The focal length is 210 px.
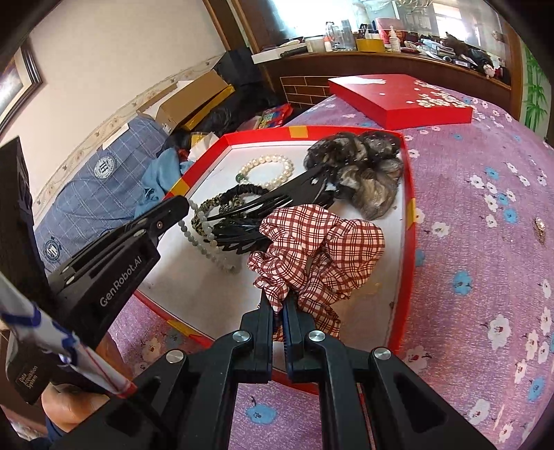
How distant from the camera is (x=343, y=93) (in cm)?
33.6

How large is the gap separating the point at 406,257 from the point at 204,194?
0.237 metres

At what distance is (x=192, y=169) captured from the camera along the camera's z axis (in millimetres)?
267

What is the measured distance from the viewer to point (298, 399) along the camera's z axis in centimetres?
10.9

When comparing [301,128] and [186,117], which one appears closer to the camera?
[301,128]

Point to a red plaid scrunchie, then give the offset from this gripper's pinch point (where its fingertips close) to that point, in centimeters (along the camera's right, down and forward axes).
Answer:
[321, 242], offset (2.4, -3.5, -2.0)

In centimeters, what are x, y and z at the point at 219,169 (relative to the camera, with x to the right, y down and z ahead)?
(-7.8, -10.1, 28.9)

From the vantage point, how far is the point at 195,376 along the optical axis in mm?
63

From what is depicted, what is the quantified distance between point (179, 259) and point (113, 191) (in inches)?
39.66

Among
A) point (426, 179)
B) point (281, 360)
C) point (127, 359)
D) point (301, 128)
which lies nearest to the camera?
point (281, 360)

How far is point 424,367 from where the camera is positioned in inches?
3.67

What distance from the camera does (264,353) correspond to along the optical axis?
0.239 ft

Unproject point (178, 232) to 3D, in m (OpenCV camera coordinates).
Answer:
(-0.111, -0.007, 0.231)

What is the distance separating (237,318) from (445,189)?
0.243 metres

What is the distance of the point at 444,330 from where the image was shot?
0.102 m

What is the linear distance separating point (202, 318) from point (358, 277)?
0.127 meters

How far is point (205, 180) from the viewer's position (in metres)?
0.283

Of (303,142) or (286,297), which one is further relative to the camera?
(303,142)
